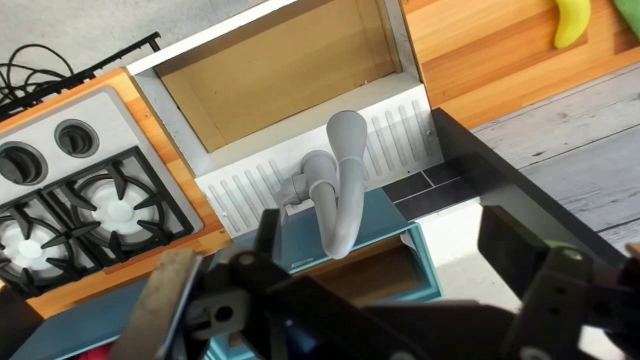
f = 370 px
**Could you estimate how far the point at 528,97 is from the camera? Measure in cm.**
46.2

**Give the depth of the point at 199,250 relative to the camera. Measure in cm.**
54.5

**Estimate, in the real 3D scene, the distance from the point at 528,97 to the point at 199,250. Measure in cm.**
49.5

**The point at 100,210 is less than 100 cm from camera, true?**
yes

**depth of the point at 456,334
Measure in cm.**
8.5

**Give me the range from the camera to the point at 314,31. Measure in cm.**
51.9

